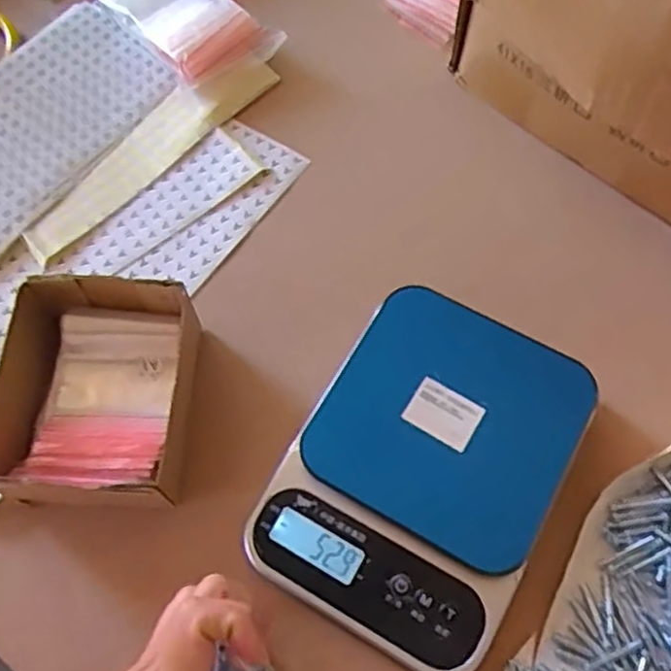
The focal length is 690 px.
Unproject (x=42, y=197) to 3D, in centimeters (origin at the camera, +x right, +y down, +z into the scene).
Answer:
(-21.5, -10.1, 50.9)

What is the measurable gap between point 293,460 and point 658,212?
1.030 feet

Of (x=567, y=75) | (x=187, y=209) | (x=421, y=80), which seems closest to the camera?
(x=567, y=75)

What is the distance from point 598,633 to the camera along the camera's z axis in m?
0.380

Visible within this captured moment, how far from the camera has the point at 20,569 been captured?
403 mm

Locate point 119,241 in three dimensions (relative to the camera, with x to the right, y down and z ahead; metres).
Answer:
(-0.156, -0.068, 0.502)

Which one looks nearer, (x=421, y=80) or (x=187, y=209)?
(x=187, y=209)

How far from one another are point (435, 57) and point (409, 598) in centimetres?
42.1

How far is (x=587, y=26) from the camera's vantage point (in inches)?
16.29

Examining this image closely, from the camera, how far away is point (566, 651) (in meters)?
0.378

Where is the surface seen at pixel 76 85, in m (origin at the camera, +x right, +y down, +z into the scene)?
(-0.208, -0.200, 0.556)

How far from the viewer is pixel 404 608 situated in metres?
0.378

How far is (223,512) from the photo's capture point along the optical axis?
411mm

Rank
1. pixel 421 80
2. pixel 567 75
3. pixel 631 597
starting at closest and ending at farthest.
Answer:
pixel 631 597 → pixel 567 75 → pixel 421 80

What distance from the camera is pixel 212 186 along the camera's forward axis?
20.62 inches

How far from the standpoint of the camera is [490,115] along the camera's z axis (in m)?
0.538

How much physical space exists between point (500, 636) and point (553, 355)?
0.162 metres

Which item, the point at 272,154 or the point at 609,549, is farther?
the point at 272,154

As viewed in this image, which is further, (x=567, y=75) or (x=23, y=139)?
(x=23, y=139)

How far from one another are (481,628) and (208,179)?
36.0 cm

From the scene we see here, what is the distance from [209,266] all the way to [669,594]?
0.353m

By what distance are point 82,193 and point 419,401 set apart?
29.9cm

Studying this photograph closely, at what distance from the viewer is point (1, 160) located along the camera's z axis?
0.526 meters
